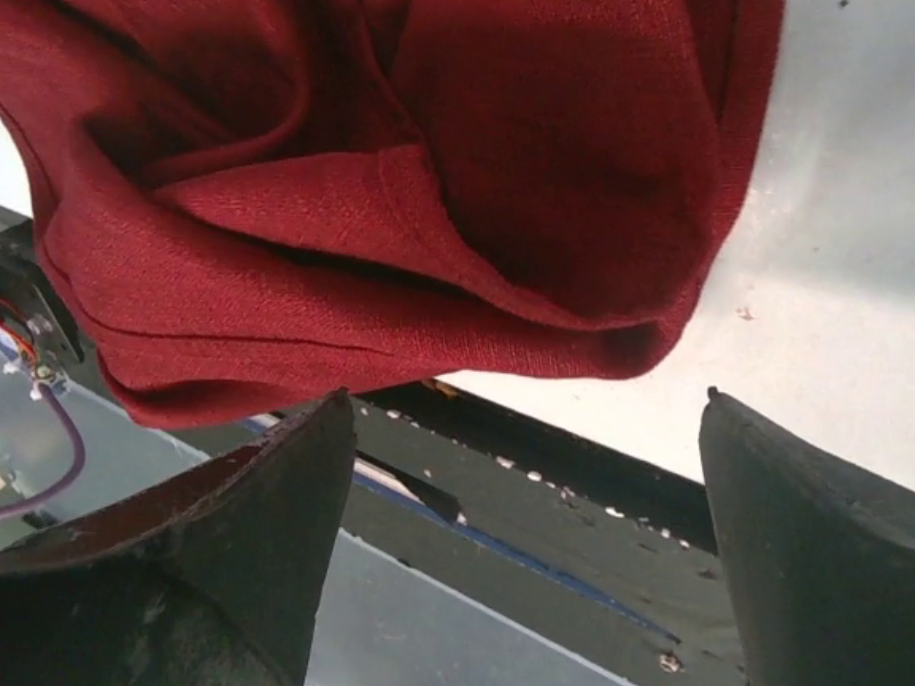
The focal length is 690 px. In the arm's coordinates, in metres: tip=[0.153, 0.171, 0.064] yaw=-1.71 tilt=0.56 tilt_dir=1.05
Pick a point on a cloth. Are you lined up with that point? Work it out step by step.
Cloth: pixel (450, 116)
Where the gripper would land: (576, 339)
Offset right in the image ≈ -0.045 m
Offset up in the image ≈ 0.040 m
Image right, in the arm's axes = (cos(yaw), sin(yaw)) = (cos(-1.71), sin(-1.71)) = (-0.139, -0.990)
Image up, in the arm's axes = (-sin(yaw), cos(yaw)) = (0.990, -0.139)
Move = offset right × image right + offset up × image up = -0.045 × (-0.139, -0.990) + 0.040 × (0.990, -0.139) = (0.046, 0.039) m
Target = tip + move = (0.153, 0.171) + (0.046, 0.039) = (0.199, 0.210) m
Length of the move = √(0.046² + 0.039²) = 0.060 m
Lined up (within 0.02 m)? 0.060 ≥ 0.02, so no
